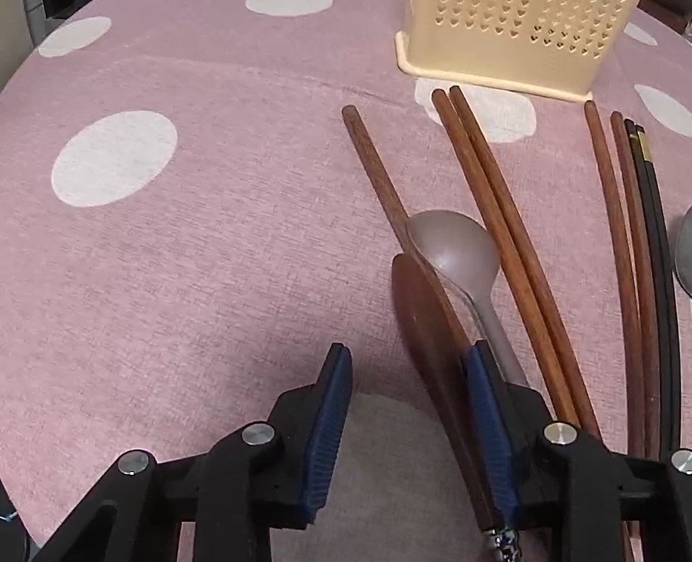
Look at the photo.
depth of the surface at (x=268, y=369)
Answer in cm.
About 13.1 cm.

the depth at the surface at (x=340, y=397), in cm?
About 10.8 cm.

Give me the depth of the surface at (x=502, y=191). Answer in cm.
About 17.0 cm.

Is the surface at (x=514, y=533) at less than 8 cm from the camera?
No.

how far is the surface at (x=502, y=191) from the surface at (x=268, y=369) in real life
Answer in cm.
About 11.8 cm.

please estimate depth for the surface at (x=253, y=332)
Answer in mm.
About 137 mm.

